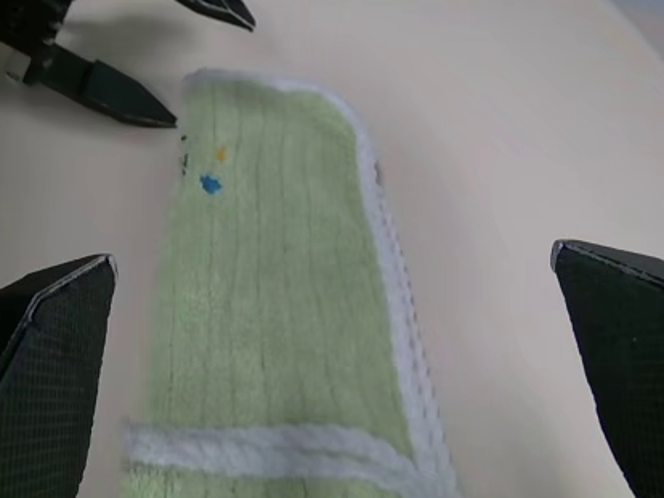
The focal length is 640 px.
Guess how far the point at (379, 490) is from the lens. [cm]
20.7cm

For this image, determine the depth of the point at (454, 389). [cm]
25.3cm

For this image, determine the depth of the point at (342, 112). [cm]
36.0cm

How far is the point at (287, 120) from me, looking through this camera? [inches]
13.4in

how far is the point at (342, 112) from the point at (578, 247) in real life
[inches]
10.8in

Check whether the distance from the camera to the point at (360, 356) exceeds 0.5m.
no

